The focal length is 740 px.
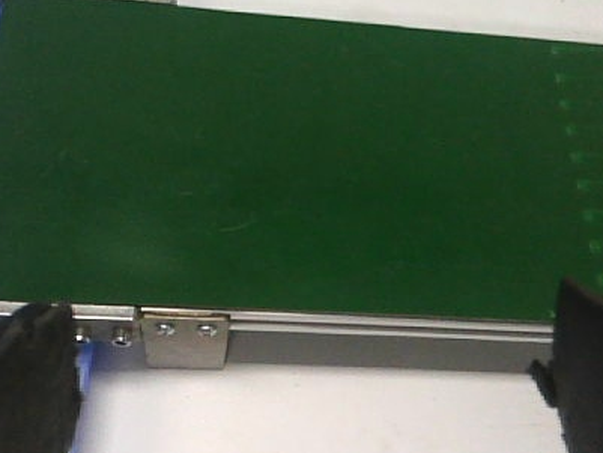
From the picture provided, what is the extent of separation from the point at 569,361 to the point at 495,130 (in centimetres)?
23.6

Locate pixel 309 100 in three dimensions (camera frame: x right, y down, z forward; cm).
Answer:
(0.3, -5.7, 32.8)

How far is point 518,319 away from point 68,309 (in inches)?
8.68

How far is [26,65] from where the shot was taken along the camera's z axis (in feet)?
1.032

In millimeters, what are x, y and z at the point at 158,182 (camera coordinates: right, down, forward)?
(-58, -18, 299)

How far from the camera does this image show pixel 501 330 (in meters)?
0.292

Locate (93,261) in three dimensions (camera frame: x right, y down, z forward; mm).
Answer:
(-78, 13, 282)

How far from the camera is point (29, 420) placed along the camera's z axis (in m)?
0.098

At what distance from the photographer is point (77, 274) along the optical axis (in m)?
0.278

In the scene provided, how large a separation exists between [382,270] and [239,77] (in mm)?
108

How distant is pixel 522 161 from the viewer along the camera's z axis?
32.8cm

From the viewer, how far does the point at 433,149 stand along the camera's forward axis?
1.069 feet

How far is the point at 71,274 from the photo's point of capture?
27.8cm

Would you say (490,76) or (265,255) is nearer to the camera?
(265,255)

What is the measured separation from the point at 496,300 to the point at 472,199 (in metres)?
0.046

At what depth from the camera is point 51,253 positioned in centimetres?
28.0

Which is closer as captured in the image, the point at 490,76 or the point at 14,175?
the point at 14,175

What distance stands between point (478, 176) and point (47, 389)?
0.822ft

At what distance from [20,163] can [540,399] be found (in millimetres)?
250

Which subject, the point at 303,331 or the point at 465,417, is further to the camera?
the point at 465,417

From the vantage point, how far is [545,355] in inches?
12.52

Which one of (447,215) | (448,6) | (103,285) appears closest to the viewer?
(103,285)

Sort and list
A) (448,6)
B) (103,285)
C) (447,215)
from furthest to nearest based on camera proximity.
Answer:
(448,6) → (447,215) → (103,285)
